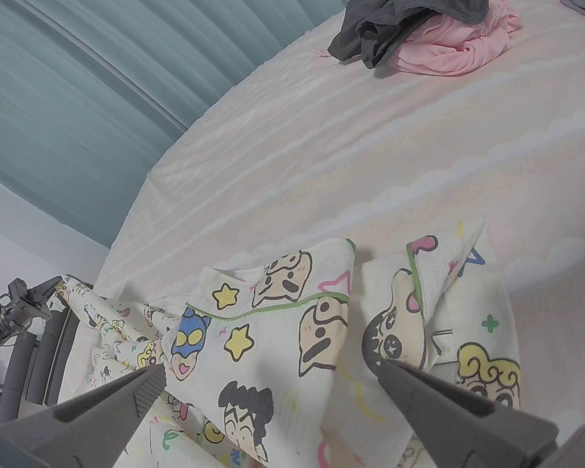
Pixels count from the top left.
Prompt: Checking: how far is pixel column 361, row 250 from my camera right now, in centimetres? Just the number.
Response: 15.0

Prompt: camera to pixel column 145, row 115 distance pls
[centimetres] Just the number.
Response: 118.5

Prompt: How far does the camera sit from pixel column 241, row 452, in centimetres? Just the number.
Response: 10.5

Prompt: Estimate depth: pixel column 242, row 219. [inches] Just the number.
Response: 10.2

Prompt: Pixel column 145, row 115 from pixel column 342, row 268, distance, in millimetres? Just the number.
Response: 1625

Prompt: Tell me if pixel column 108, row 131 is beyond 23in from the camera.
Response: yes

